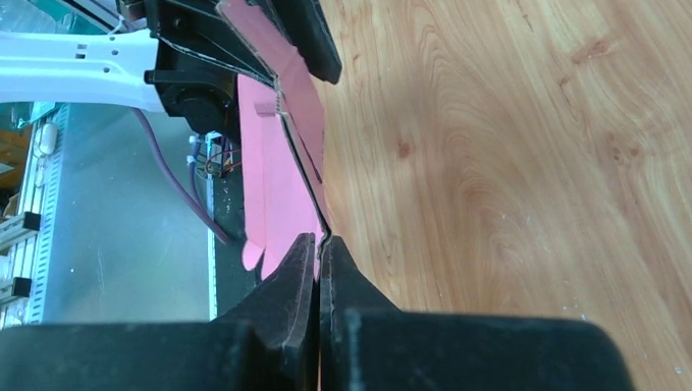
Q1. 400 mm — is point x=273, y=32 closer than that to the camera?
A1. yes

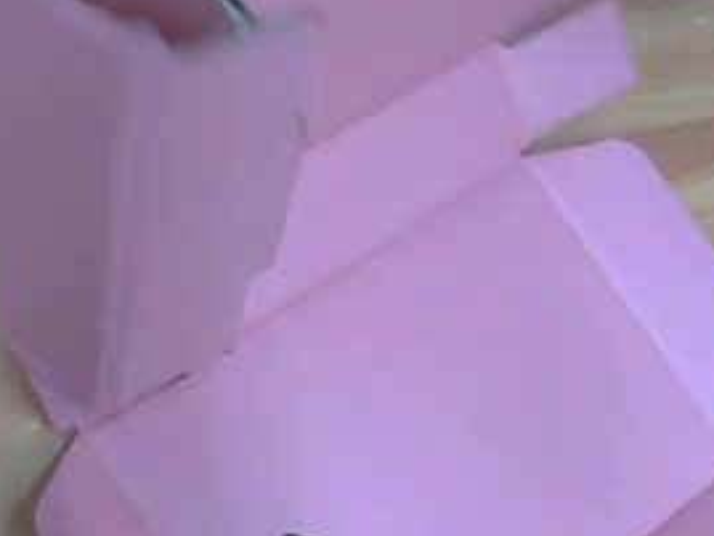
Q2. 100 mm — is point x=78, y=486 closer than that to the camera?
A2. no

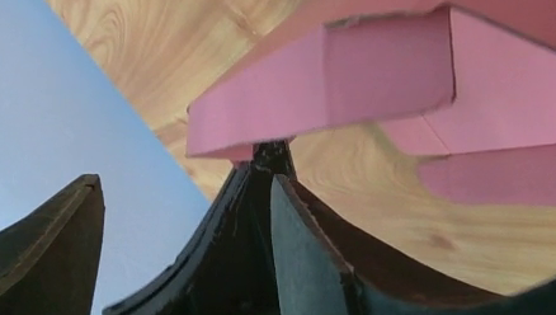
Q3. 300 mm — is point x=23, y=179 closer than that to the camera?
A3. no

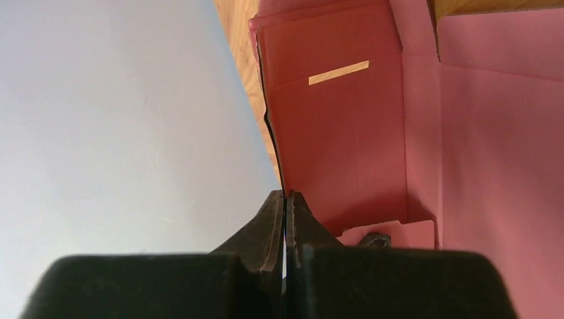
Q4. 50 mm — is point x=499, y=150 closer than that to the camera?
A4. no

